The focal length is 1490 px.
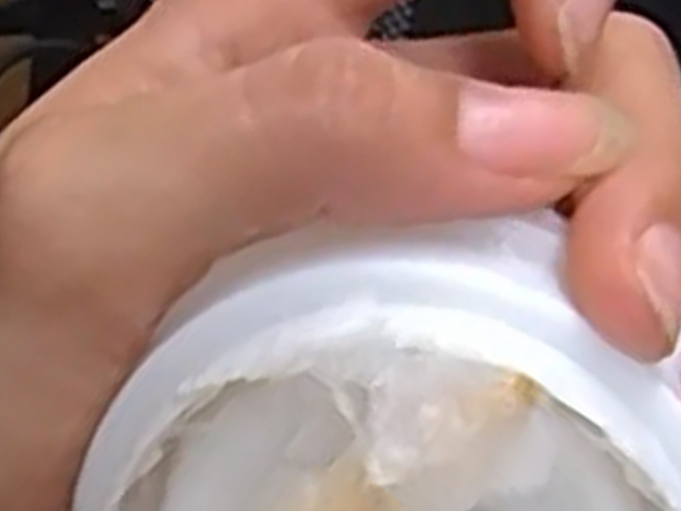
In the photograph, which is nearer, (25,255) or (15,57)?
(25,255)

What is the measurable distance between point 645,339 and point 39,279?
62mm

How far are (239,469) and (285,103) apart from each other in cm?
4.1

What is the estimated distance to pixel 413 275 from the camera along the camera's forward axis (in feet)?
0.51

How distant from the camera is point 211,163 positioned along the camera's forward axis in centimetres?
15.2

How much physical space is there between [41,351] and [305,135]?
3.7 centimetres

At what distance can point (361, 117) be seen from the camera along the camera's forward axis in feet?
0.49

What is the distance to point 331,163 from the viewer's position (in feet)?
0.49

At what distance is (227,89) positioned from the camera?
0.504ft

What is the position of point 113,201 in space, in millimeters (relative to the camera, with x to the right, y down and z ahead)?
(-23, -6, 153)

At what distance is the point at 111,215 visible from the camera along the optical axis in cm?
15.2

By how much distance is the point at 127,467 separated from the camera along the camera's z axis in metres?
0.15

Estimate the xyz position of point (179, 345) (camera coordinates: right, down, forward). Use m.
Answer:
(-0.017, 0.009, 0.156)

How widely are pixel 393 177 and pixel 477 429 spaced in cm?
2.8

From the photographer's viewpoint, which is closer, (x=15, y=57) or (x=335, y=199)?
(x=335, y=199)

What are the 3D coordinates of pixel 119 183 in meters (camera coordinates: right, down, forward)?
(-0.023, -0.007, 0.153)

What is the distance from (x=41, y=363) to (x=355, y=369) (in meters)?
0.04

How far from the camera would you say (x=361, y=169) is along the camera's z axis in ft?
0.50

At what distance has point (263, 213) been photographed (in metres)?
0.15

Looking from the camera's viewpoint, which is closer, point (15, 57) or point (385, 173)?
point (385, 173)
